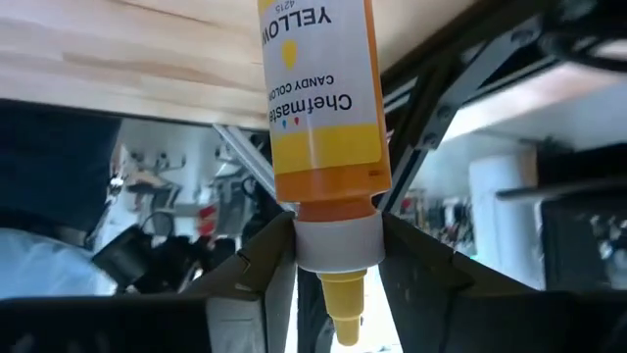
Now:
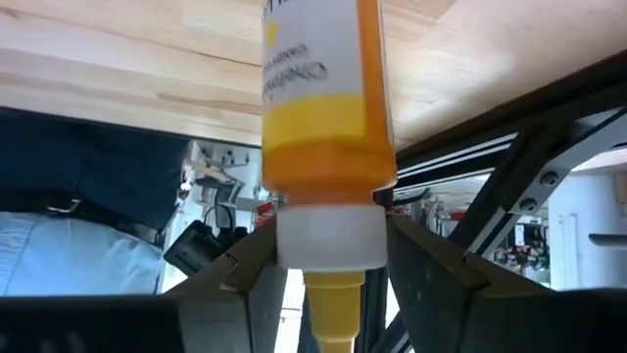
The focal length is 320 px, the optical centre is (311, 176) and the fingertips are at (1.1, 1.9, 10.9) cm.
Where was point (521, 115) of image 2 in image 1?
[419, 61]
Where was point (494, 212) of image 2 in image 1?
[404, 150]
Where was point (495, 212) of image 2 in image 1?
[405, 150]
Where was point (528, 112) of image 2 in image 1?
[423, 58]
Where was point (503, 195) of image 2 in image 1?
[409, 134]
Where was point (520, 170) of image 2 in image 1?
[421, 109]
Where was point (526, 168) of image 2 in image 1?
[425, 106]
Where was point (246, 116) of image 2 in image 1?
[173, 82]
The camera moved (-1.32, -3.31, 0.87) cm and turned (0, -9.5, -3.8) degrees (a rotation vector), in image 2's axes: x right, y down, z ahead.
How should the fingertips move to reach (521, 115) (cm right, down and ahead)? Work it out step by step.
Same point in image 1: (419, 61)
Lens distortion: small
Corrected for the turn = (419, 61) rotated by (0, 9.5, 3.8) degrees = (490, 62)
Shift in y = 62 - 115 = -53 px
Pixels from centre = 62 - 176 = -114 px
Depth = (focal length * move down - pixels from centre * move ahead) / shift = (320 * (-3.31) - (-114) * 0.87) / (-53) = (-1059.2 - (-99.18)) / (-53) = -960.02 / (-53) = 18.1 cm
Right of the camera = (x - centre x) * depth / focal length = (521 - 311) * 18.1 / 320 = 11.9 cm
Down from the camera = (y - centre y) * depth / focal length = (115 - 176) * 18.1 / 320 = -3.5 cm
From the fingertips = (right, down, depth) - fingertips = (11.9, -3.5, 18.1) - (1.1, 1.9, 10.9) = (10.8, -5.4, 7.2) cm
If I closed now, would that point be between the fingertips? no
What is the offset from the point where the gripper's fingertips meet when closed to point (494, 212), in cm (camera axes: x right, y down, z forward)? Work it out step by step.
Same point in image 1: (404, 150)
Lens distortion: small
Corrected for the turn = (404, 150) rotated by (0, 9.5, 3.8) degrees = (467, 157)
Shift in y = 157 - 212 = -55 px
Pixels from centre = 157 - 176 = -19 px
Depth = (focal length * move down - pixels from centre * move ahead) / shift = (320 * (-3.31) - (-19) * 0.87) / (-55) = (-1059.2 - (-16.53)) / (-55) = -1042.67 / (-55) = 19.0 cm
Right of the camera = (x - centre x) * depth / focal length = (494 - 311) * 19.0 / 320 = 10.9 cm
Down from the camera = (y - centre y) * depth / focal length = (212 - 176) * 19.0 / 320 = 2.1 cm
From the fingertips = (right, down, depth) - fingertips = (10.9, 2.1, 19.0) - (1.1, 1.9, 10.9) = (9.8, 0.2, 8.1) cm
If I closed now, would that point be between the fingertips? no
